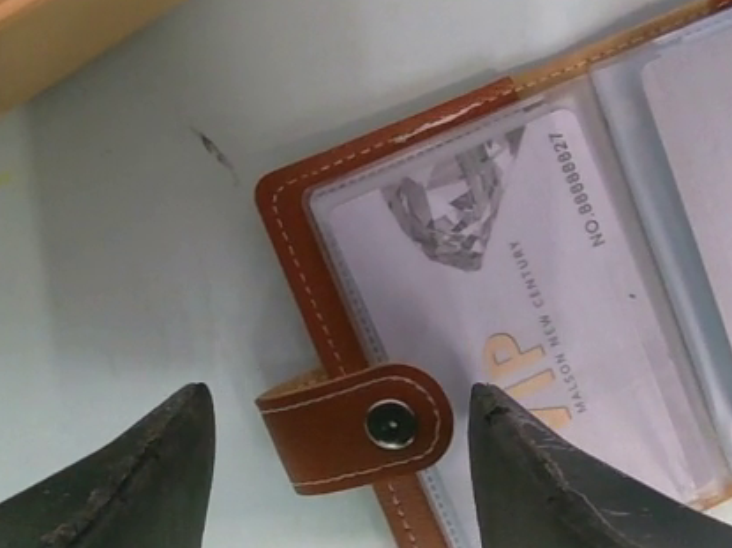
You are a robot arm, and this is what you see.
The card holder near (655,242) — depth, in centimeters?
I'd estimate 16.4 cm.
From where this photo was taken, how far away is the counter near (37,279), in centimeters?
Depth: 15.4 cm.
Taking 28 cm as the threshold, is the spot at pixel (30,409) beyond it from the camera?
No.
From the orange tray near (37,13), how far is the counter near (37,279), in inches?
Best guess: 2.4 in.
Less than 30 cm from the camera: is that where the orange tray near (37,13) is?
Yes.
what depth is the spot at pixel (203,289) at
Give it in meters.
It's 0.157 m away.
